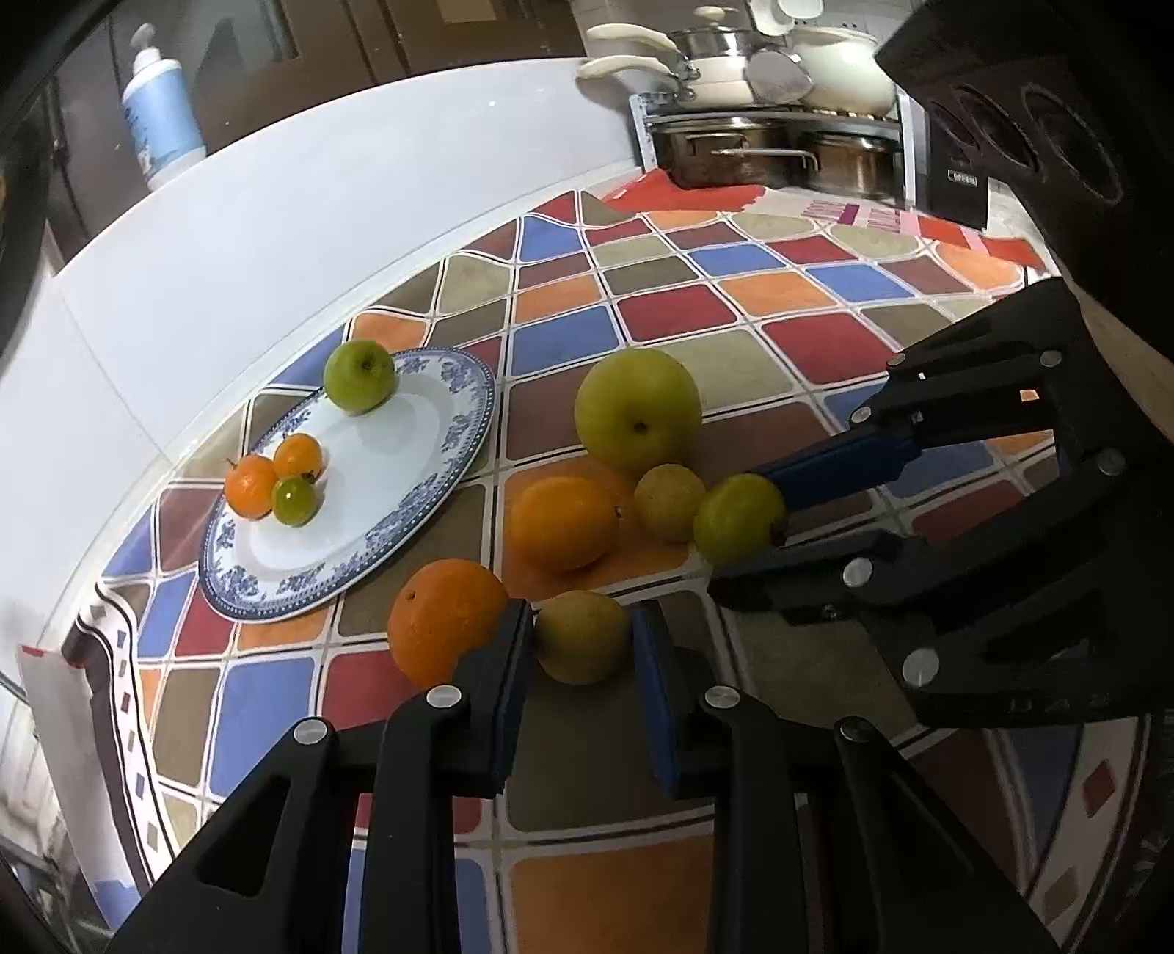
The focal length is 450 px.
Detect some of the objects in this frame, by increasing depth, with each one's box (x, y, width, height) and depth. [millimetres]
- small green fruit: [534, 591, 97, 94], 115 mm
- orange fruit: [387, 558, 121, 132], 121 mm
- small green fruit: [634, 464, 72, 79], 143 mm
- orange fruit: [507, 476, 112, 96], 143 mm
- green apple: [574, 349, 127, 129], 151 mm
- small green fruit: [272, 475, 47, 52], 204 mm
- orange fruit: [224, 454, 53, 66], 215 mm
- blue and white plate: [199, 349, 296, 273], 226 mm
- orange fruit: [273, 433, 51, 48], 226 mm
- green apple: [324, 340, 72, 74], 253 mm
- stainless steel pot: [650, 117, 169, 72], 441 mm

